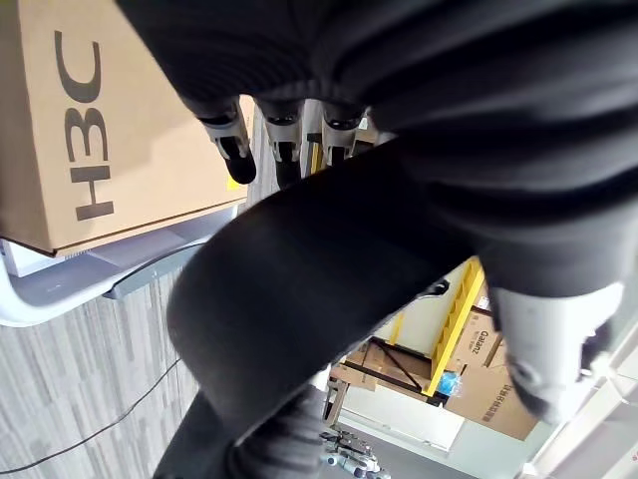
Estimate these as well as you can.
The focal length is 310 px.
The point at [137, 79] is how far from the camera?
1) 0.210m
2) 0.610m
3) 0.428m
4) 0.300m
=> 4
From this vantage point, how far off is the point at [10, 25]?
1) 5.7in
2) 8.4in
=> 2
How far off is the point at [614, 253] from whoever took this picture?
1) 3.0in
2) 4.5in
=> 1
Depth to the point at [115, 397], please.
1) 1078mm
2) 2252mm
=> 1
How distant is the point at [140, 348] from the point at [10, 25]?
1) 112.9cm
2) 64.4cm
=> 1
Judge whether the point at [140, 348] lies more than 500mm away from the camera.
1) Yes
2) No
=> 1
